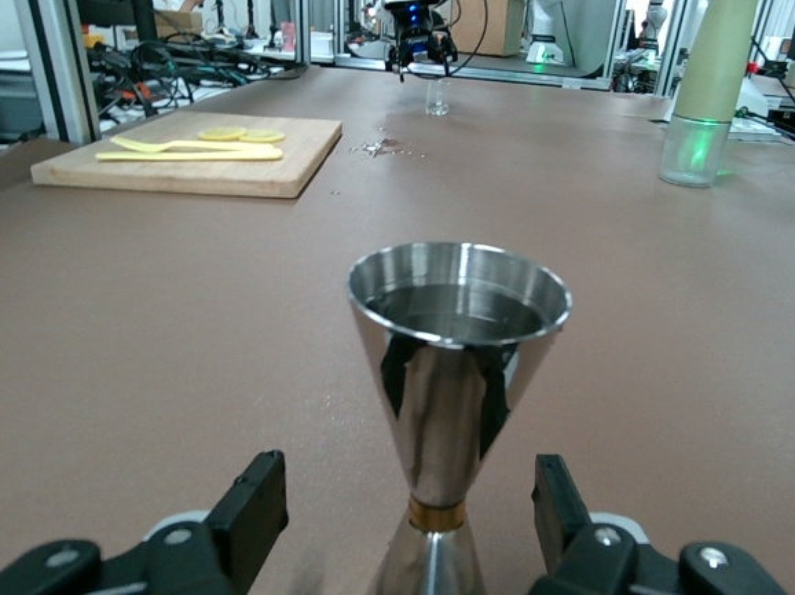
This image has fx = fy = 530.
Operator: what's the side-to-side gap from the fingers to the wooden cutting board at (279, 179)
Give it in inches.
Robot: For the wooden cutting board at (279, 179): 6 inches to the left.
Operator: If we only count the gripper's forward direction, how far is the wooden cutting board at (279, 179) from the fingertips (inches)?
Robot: Something like 14 inches.
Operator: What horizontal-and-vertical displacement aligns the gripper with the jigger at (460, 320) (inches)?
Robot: 1 inch to the right and 2 inches up in the gripper's own frame.
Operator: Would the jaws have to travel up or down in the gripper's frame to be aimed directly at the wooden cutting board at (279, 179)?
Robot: To aim directly at the wooden cutting board at (279, 179), the end effector must shift, in its own frame, up.
